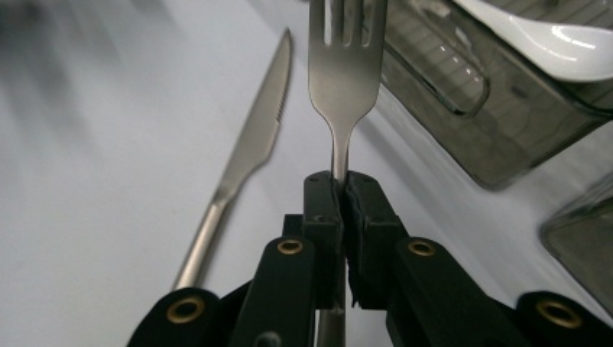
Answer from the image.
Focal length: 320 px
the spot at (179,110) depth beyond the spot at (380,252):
0.131 m.
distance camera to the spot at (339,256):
0.076 m.
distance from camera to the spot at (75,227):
0.177 m.
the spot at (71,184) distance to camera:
0.188 m.
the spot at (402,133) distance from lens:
0.181 m.
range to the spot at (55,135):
0.203 m.
